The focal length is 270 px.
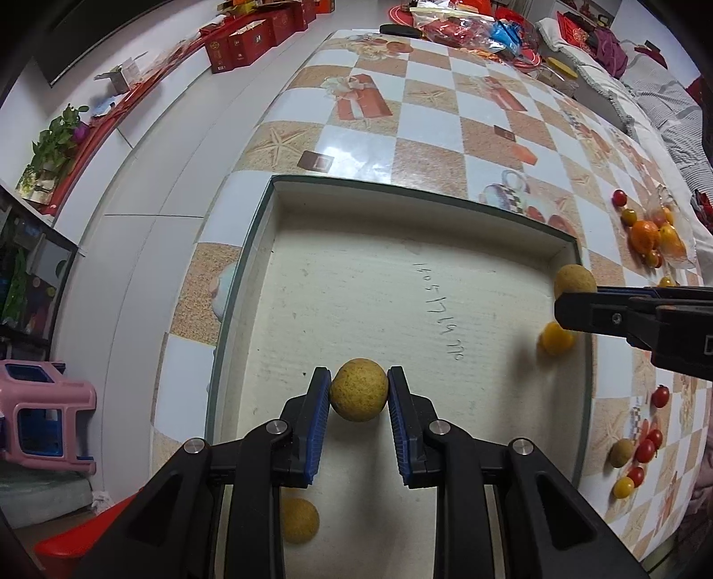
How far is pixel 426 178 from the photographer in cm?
19.4

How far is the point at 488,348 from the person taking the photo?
0.153m

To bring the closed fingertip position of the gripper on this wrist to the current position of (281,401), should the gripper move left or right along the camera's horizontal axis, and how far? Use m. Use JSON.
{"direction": "left", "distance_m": 0.042}

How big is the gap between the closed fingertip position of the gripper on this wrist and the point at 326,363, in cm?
2.5

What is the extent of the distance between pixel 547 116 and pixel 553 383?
352 millimetres

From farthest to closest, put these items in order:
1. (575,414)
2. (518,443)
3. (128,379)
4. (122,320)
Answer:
1. (122,320)
2. (128,379)
3. (575,414)
4. (518,443)

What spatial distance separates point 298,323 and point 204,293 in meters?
0.066

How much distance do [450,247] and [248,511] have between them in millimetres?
173

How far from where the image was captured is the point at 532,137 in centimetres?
22.4

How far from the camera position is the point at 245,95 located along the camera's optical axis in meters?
1.040

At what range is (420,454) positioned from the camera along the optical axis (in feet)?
0.234

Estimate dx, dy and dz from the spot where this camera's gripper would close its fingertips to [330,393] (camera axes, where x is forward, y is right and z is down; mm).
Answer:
(-21, -12, 2)

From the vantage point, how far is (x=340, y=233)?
0.559 feet

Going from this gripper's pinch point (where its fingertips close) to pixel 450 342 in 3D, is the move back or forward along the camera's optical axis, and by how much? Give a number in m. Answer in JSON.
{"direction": "forward", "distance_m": 0.022}

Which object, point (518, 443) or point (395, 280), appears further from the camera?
point (395, 280)

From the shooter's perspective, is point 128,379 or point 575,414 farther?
point 128,379

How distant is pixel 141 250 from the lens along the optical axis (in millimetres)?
778

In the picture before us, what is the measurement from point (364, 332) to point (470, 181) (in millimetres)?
152

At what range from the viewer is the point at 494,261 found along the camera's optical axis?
6.68 inches

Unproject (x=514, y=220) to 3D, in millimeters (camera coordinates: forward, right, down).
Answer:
(149, 99, -53)

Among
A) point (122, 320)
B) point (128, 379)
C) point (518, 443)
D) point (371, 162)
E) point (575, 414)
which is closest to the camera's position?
point (518, 443)

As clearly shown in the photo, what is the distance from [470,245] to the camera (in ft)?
0.563

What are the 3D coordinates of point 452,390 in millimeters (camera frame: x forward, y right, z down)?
(145, 53, 49)

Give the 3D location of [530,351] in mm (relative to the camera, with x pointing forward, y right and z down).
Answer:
(154, 113, 31)

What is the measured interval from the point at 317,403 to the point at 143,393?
35.82 inches

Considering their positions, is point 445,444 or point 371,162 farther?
point 371,162

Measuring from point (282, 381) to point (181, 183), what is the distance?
44.13 inches
